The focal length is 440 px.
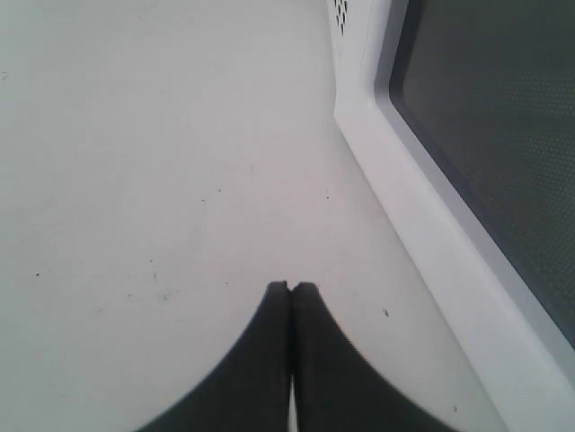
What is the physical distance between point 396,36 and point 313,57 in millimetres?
226

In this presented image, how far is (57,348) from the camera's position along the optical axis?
9.02 inches

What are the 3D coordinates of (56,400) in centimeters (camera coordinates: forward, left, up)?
(21.0, 10.8, -9.6)

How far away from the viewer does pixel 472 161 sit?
0.711 ft

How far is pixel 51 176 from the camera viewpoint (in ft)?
1.07

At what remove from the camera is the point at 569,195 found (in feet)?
0.54

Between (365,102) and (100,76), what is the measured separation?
0.27 m

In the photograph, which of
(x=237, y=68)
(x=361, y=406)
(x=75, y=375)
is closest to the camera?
(x=361, y=406)

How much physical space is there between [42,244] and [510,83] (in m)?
0.27

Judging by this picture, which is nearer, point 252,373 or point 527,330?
point 252,373

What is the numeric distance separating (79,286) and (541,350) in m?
0.23

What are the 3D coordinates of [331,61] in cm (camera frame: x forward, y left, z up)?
(48.7, -5.1, 14.8)

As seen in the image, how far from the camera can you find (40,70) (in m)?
0.44

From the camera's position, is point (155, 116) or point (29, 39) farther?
point (29, 39)

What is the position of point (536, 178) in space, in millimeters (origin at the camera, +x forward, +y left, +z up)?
(179, -100, 7)

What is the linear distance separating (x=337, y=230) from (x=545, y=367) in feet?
0.50

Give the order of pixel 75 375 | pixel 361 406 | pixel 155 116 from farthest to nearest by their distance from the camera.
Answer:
pixel 155 116 → pixel 75 375 → pixel 361 406

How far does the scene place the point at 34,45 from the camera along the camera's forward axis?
0.47 m

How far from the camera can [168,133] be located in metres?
0.37

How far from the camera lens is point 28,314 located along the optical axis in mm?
243

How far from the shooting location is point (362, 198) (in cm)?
32.8

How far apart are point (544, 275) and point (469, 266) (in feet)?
0.11
